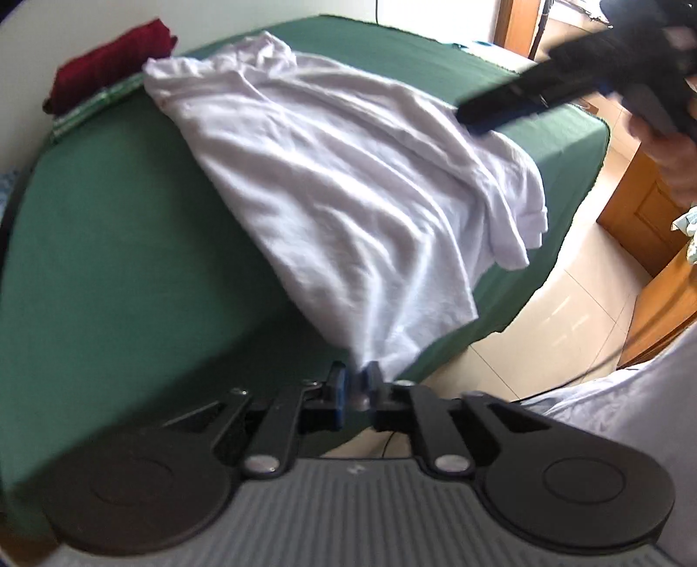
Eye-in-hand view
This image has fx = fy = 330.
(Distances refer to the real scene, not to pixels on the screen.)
A straight line from point column 169, row 356 to point column 374, row 198 would be 16 cm long.
From the lens, point column 398, row 80 is about 37 cm away.
The distance of point column 398, row 80 from point column 353, row 126 is about 19 cm.
The nearer to the camera, of point column 169, row 356 and point column 353, row 126, is point column 169, row 356.
From the viewpoint of this photo, point column 197, row 144 is 25 cm away.
Measured from the camera, point column 536, row 329 sits behind point column 374, row 198 by 89 cm.
The distance from the camera to point column 164, row 73 comes out to 36 cm.
